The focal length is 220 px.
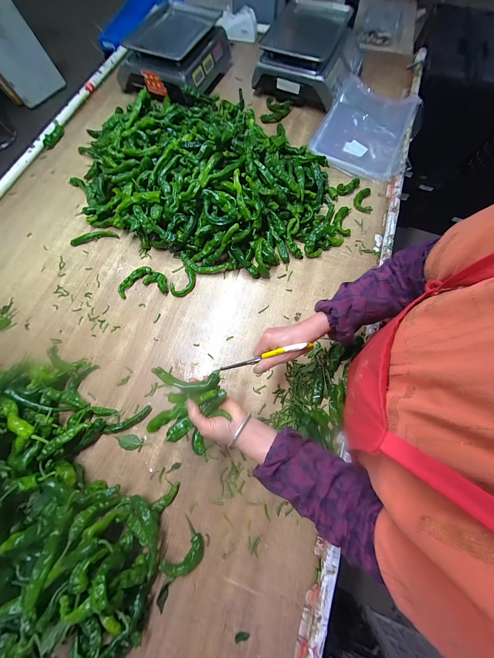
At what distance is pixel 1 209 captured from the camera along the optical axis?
719 millimetres

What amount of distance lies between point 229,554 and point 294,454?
280 mm

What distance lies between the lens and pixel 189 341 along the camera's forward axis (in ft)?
1.84

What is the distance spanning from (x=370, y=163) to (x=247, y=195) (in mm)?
508

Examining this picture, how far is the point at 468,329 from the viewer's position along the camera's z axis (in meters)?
0.20

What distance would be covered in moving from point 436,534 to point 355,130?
3.511 feet

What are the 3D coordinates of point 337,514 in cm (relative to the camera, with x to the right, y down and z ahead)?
(12.0, 24.5, 29.1)

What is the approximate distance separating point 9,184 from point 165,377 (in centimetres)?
94.6

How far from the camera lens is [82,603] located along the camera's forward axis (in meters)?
0.34

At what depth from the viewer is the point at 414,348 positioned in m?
0.25

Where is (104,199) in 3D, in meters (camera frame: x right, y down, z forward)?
(-0.433, -0.393, 0.670)

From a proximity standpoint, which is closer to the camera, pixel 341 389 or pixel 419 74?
pixel 341 389

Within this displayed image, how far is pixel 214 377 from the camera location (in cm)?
38.2

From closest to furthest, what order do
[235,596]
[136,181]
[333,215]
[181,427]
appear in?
1. [181,427]
2. [235,596]
3. [136,181]
4. [333,215]

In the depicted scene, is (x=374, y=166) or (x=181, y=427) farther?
(x=374, y=166)

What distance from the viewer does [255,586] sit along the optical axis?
41.0 centimetres

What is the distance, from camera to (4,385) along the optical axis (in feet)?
1.47

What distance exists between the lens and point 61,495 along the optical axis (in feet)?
1.27

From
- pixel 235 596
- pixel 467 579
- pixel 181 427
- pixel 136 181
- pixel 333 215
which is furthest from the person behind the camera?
pixel 333 215

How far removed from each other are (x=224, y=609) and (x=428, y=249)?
0.71 metres

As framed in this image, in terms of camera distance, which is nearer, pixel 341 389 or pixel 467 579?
pixel 467 579

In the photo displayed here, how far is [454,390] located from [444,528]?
106 mm

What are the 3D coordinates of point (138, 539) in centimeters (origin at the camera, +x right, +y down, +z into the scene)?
(-19.7, 38.3, 40.3)
